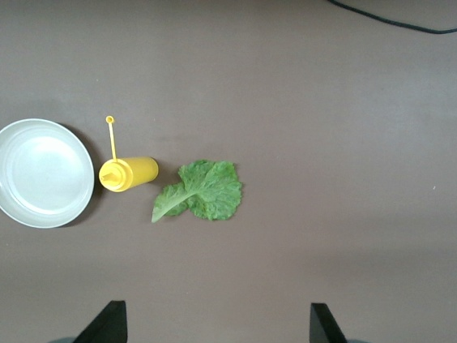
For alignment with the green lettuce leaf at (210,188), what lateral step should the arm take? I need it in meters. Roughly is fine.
Left 0.04 meters
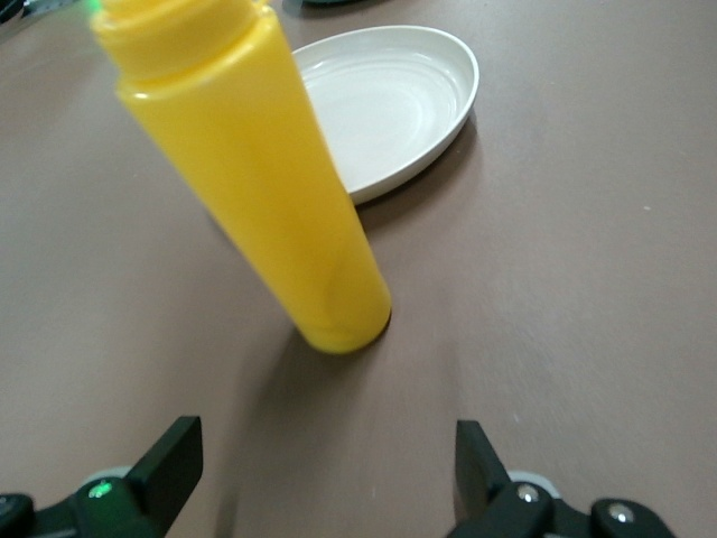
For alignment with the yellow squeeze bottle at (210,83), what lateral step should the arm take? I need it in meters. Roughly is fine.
Left 0.02 meters
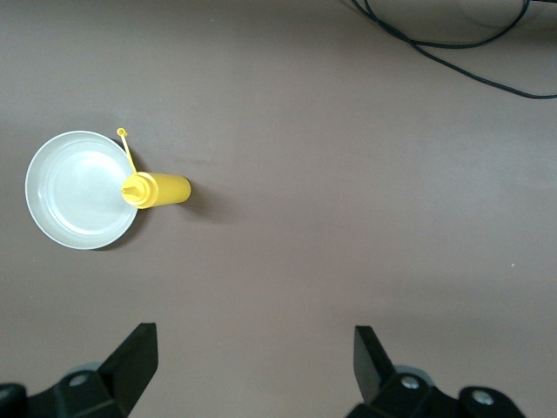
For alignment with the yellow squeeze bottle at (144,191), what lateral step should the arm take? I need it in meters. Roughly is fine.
Left 0.16 meters
